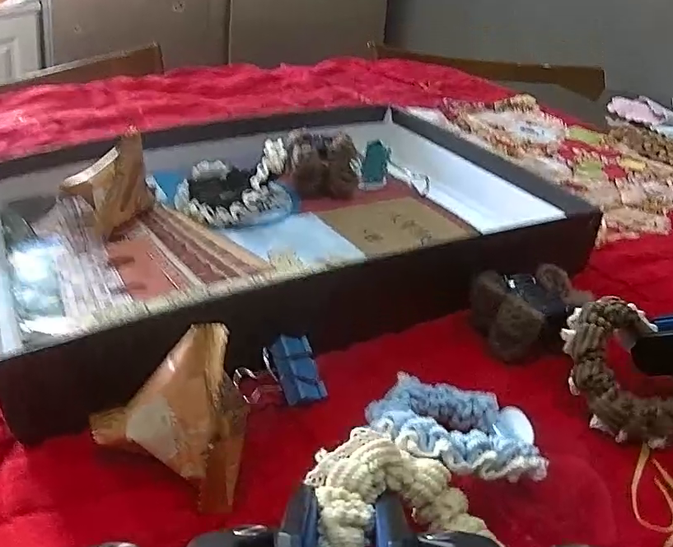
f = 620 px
Which is further into the scene, the point at <423, 260> or the point at <606, 516>? the point at <423, 260>
I wonder if the point at <9, 66> is further away from the camera than the point at <120, 67>. Answer yes or no. yes
Could you estimate how much farther the point at <241, 123> is from the camera than the point at <136, 467>? Roughly is fine. 23 cm
Work out how far the point at <31, 44> is from the camera's viewpoint. Roughly is fine. 156 cm
